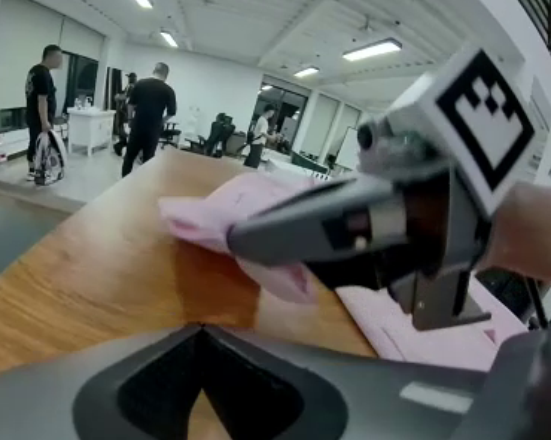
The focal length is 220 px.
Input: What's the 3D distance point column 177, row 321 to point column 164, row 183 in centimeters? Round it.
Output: My estimate is 31 cm.
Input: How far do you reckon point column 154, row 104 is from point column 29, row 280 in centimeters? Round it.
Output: 246 cm or so.
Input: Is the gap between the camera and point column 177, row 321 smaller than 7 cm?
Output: nope
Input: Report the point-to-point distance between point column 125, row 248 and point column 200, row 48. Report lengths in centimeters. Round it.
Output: Just about 636 cm.
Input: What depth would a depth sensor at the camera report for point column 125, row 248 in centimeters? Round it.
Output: Looks like 20 cm.
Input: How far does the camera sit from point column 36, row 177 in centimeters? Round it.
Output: Its depth is about 156 cm.
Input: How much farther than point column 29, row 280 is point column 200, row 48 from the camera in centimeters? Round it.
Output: by 448 cm
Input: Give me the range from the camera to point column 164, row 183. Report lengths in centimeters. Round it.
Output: Its depth is about 39 cm.
